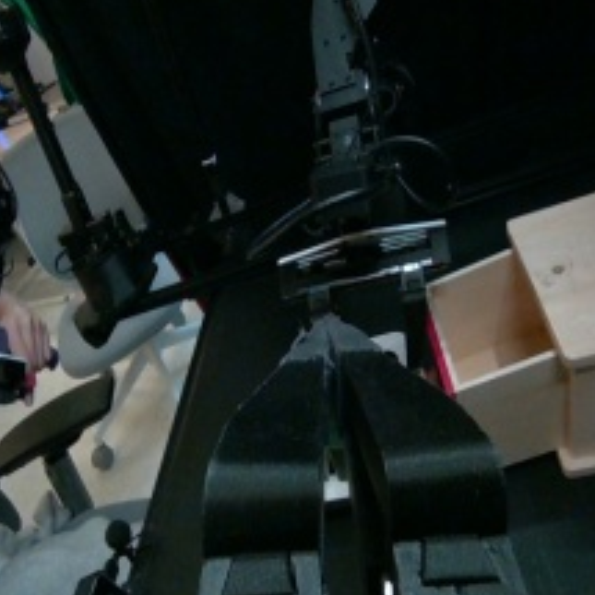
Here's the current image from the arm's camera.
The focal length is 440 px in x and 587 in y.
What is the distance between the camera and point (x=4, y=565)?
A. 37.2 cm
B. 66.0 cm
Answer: B
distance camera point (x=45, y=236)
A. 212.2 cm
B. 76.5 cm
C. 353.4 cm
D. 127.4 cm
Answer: D
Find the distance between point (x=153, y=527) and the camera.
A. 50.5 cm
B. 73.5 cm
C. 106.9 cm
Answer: A
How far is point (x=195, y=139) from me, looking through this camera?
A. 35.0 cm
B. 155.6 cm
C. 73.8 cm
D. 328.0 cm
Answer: C
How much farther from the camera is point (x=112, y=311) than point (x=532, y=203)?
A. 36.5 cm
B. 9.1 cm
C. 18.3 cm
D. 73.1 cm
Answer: C
